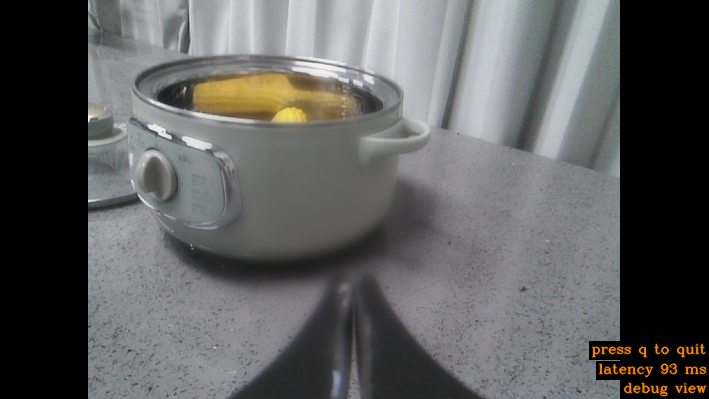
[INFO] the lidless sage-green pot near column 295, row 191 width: 9 inches.
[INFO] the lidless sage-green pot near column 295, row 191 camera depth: 12 inches.
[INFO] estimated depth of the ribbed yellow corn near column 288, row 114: 18 inches.
